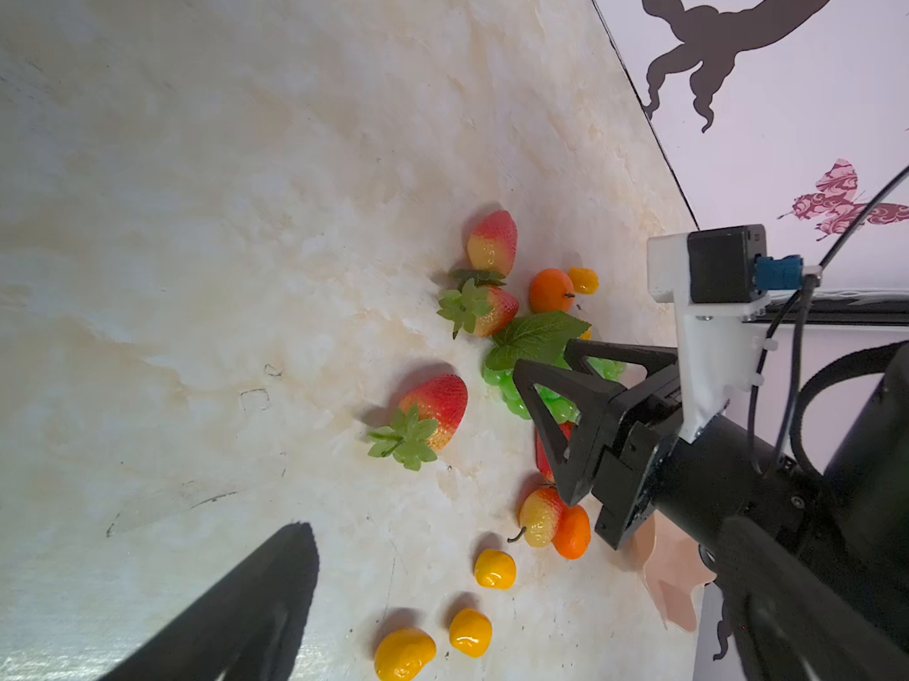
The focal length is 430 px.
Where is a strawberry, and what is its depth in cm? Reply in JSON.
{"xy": [428, 414], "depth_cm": 25.7}
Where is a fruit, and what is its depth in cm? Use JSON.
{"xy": [407, 650], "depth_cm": 25.4}
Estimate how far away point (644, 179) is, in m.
0.56
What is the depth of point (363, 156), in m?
0.26
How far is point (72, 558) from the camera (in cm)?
16.4
